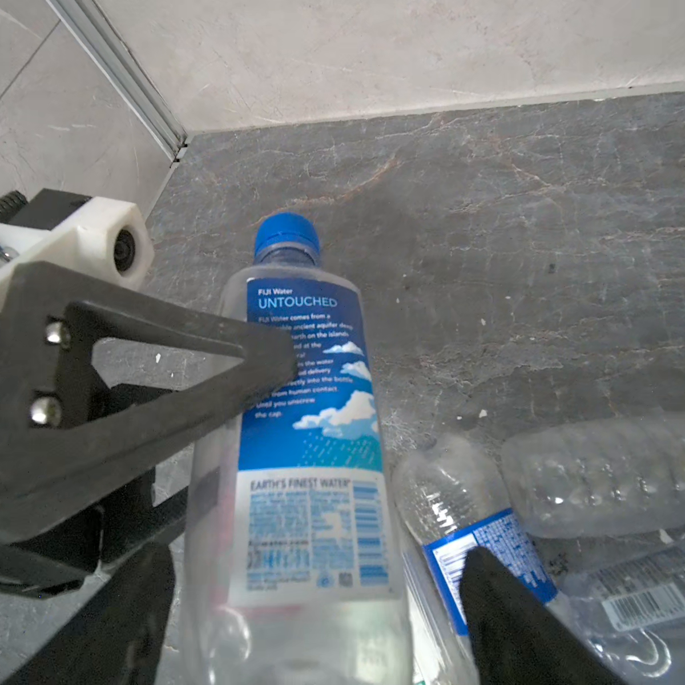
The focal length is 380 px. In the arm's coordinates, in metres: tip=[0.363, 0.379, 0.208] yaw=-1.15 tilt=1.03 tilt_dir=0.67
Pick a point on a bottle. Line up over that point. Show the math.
Bottle: at (295, 603)
Going straight down, the gripper lands at: (310, 562)
Offset right in the image ≈ -0.001 m
Offset up in the image ≈ -0.008 m
Image right, in the arm's axes = (cos(yaw), sin(yaw)) = (cos(-1.15), sin(-1.15)) = (0.408, -0.913)
Image up, in the arm's axes = (-sin(yaw), cos(yaw)) = (0.913, 0.408)
Move = offset right × image right + offset up × image up = -0.001 × (0.408, -0.913) + (-0.008) × (0.913, 0.408) = (-0.008, -0.002) m
New position = tip + move = (0.363, 0.379) + (-0.008, -0.002) = (0.355, 0.377) m
Length of the move = √((-0.008)² + (-0.002)²) = 0.008 m
Lined up before moving (within 0.02 m)? 0.008 < 0.02, so yes
